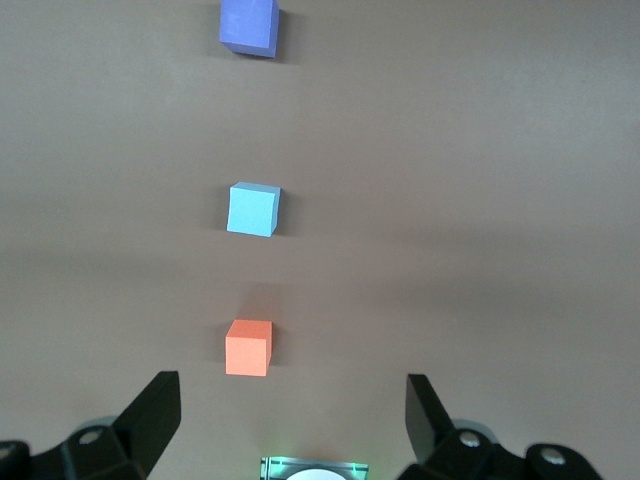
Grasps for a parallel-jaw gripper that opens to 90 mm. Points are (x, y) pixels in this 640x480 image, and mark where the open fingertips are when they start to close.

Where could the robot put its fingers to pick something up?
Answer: [[227, 204], [283, 212]]

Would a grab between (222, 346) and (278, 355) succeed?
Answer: Yes

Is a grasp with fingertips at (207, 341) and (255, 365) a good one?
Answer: No

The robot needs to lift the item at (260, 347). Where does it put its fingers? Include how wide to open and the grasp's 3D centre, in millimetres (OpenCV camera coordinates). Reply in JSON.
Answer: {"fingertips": [[224, 344], [275, 348]], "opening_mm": 79, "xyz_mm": [-112, 163, 600]}

